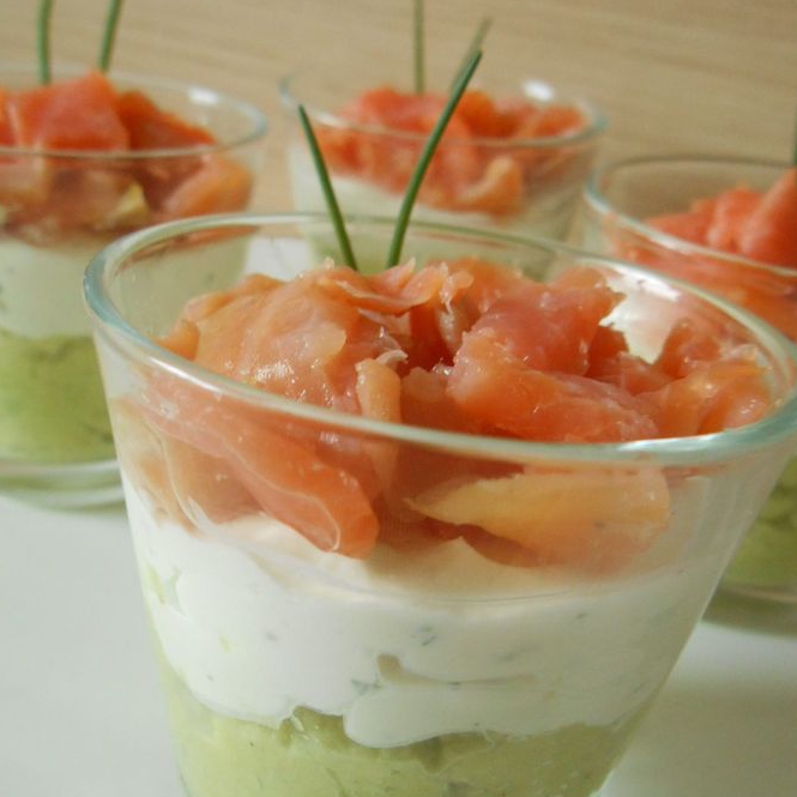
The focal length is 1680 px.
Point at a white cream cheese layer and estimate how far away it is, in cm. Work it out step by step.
Pixel: (404, 632)
Edge pixels: (150, 608), (672, 656)
Apparent span = √((672 − 150)² + (656 − 608)²) = 524 px
True span ≈ 5.6 cm
Depth = focal length × true span ÷ apparent span = 1680 × 5.6 ÷ 524 = 18.0 cm
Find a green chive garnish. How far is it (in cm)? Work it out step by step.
Pixel: (427, 158)
Edge pixels: (386, 266), (477, 50)
Apparent span = √((477 − 386)² + (266 − 50)²) = 234 px
True span ≈ 3.0 cm
Depth = focal length × true span ÷ apparent span = 1680 × 3.0 ÷ 234 = 21.5 cm
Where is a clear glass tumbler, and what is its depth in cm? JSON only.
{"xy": [422, 628], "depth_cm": 17.5}
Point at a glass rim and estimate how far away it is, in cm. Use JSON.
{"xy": [456, 440], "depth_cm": 16.6}
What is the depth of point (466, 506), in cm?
17.0
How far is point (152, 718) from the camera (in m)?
0.236
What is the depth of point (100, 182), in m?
0.265
